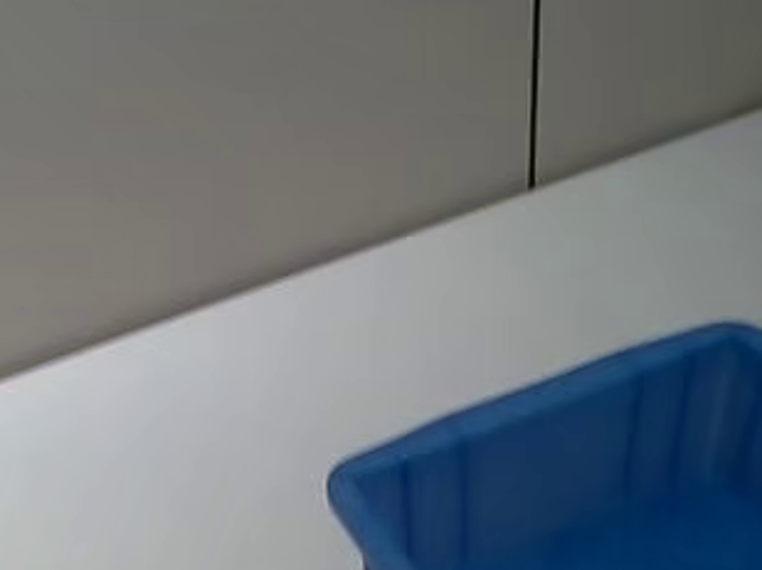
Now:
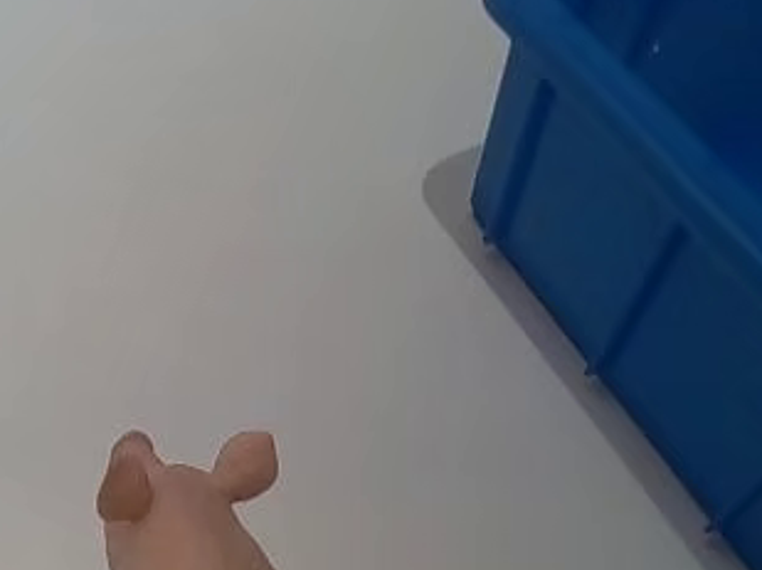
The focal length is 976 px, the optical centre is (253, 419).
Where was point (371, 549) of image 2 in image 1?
out of view
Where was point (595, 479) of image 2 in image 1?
out of view
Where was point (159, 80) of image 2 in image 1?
[175, 523]
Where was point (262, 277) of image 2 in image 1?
out of view
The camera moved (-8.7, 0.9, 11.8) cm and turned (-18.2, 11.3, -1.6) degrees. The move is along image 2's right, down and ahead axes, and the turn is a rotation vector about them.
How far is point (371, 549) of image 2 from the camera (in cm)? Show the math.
Same point in image 1: out of view, so can't triangulate
Estimated depth ≈ 20.9 cm
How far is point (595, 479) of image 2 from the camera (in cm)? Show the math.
Same point in image 1: out of view, so can't triangulate
Estimated depth ≈ 22.1 cm
